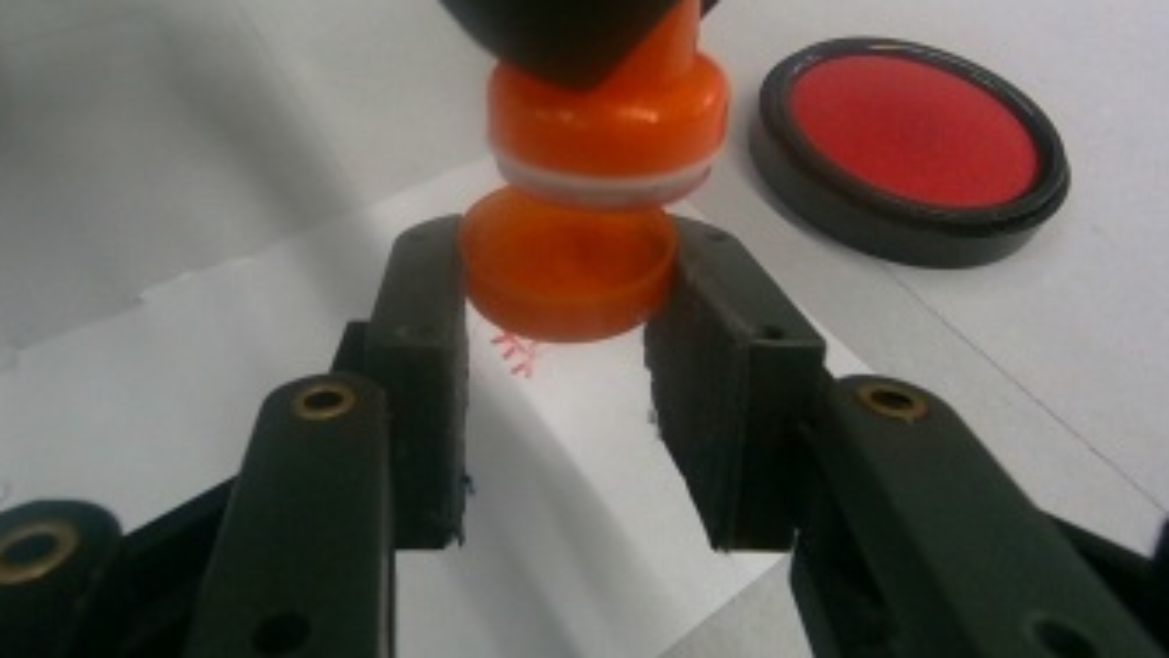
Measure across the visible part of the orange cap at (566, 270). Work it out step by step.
Actual span ≈ 2.3 cm
Endpoints: (463, 255), (668, 285)
Span in the image = sqrt((668 - 463)^2 + (285 - 255)^2) = 207 px
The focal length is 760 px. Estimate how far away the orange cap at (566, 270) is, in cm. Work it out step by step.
Depth = focal length * actual span / span in the image = 760 * 2.3 / 207 = 8.4 cm
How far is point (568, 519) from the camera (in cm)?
12.6
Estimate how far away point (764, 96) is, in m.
0.184
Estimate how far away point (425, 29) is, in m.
0.217
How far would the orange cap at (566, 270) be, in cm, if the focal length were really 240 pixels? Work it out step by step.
Depth = focal length * actual span / span in the image = 240 * 2.3 / 207 = 2.7 cm
